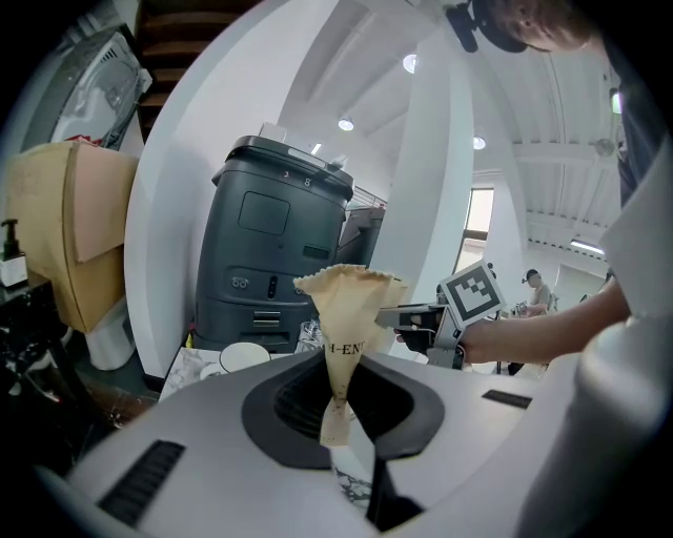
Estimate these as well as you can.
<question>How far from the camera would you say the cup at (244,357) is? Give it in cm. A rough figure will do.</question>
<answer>Estimated at 20 cm.</answer>
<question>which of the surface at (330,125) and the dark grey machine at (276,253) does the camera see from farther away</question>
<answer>Looks like the surface at (330,125).</answer>
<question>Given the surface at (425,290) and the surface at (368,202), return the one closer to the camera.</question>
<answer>It looks like the surface at (425,290) is nearer.</answer>
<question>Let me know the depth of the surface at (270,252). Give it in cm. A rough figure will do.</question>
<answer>About 53 cm from the camera.</answer>
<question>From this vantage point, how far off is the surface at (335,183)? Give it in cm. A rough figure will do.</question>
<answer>About 57 cm.</answer>
